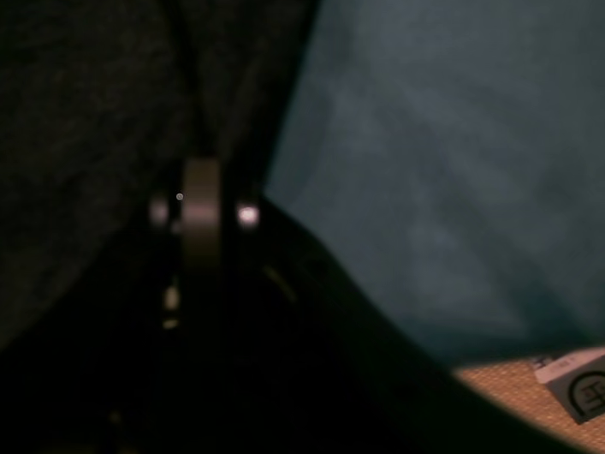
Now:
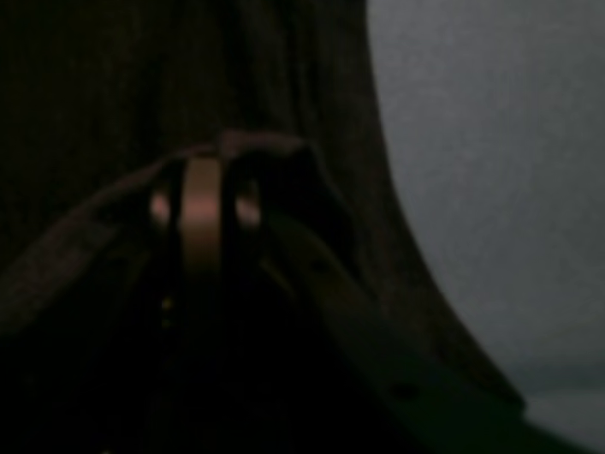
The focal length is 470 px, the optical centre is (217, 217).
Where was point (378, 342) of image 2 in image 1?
on the gripper
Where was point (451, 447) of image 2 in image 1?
on the gripper
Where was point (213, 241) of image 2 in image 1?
moved
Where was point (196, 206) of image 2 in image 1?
moved
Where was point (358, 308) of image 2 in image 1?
on the gripper
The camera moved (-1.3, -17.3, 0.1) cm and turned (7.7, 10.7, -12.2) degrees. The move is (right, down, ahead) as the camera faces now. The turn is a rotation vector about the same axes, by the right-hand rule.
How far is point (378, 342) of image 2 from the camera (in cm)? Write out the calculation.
Match in image 1: it moves with the camera, so can't triangulate
Estimated depth ≈ 6.5 cm
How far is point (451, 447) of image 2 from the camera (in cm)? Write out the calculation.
Match in image 1: it moves with the camera, so can't triangulate
Estimated depth ≈ 4.8 cm
